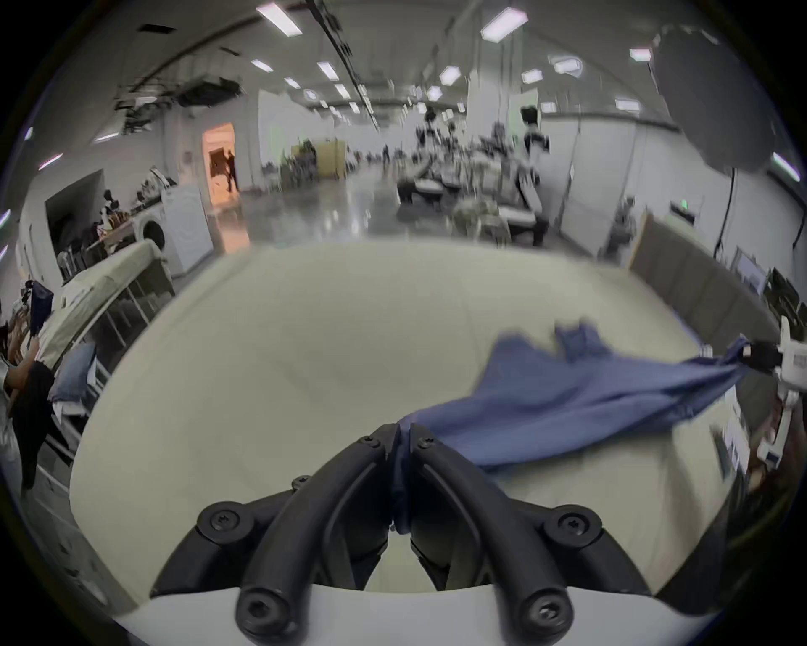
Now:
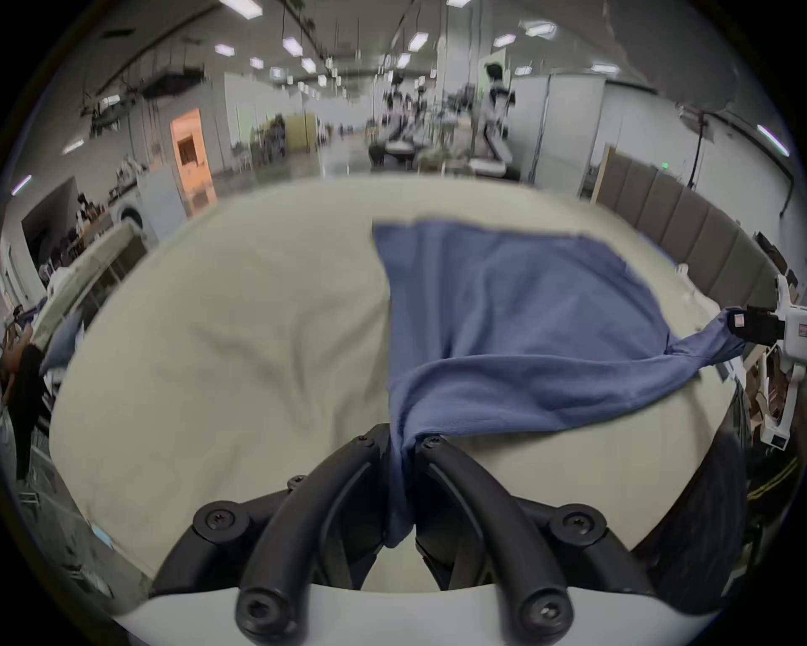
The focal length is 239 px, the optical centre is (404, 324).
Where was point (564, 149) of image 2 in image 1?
[591, 197]
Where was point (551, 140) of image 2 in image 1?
[579, 186]
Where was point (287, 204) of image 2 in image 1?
[327, 288]
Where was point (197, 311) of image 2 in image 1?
[246, 450]
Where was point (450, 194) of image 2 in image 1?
[501, 292]
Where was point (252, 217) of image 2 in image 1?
[288, 301]
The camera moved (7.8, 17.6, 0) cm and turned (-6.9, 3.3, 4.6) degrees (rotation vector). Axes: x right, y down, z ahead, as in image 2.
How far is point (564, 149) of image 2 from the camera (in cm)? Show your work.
In image 1: (591, 197)
Lens distortion: too large to triangulate
Estimated depth ≈ 194.5 cm
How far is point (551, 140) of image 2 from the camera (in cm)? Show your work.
In image 1: (579, 186)
Lens distortion: too large to triangulate
Estimated depth ≈ 208.6 cm
